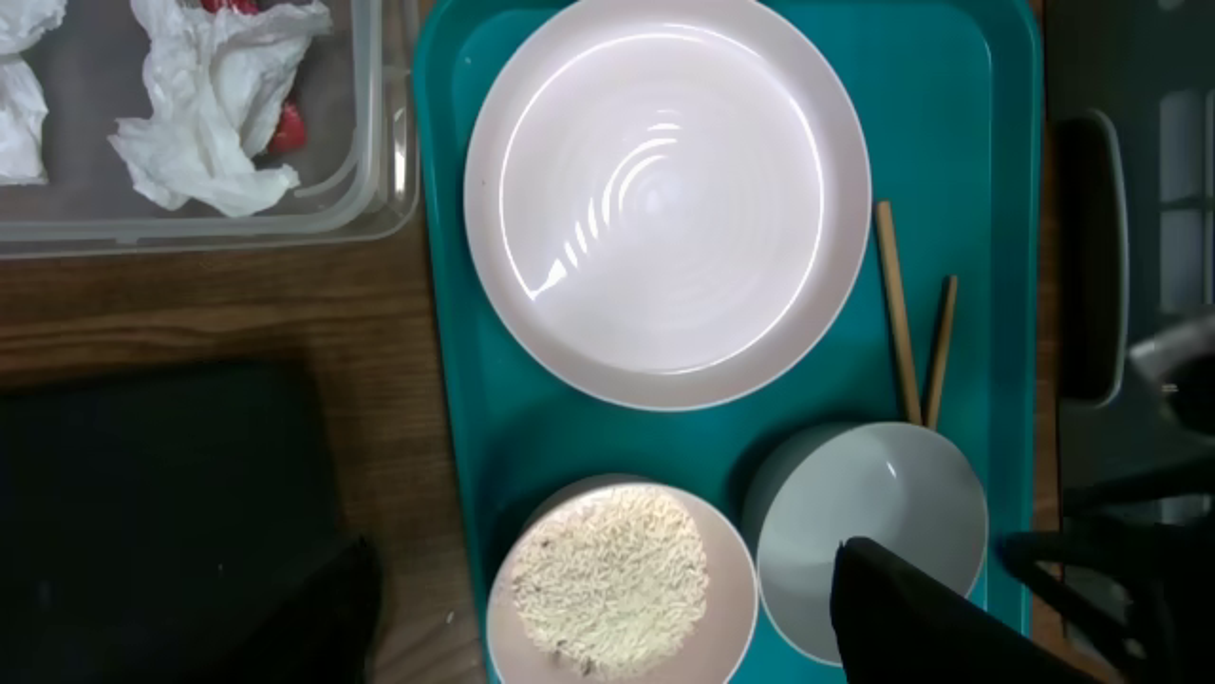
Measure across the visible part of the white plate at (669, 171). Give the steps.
Real size ≈ 18.7 cm
Opposite edges: (466, 205), (868, 205)
Size in the image = 868 − 466 = 402 px
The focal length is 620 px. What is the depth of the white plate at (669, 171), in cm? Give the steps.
Distance = focal length × real size ÷ size in the image = 620 × 18.7 ÷ 402 = 28.8 cm
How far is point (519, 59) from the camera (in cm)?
25.0
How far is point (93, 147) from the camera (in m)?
0.243
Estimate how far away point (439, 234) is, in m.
0.264
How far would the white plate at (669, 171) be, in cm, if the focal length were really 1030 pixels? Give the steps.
Distance = focal length × real size ÷ size in the image = 1030 × 18.7 ÷ 402 = 47.9 cm
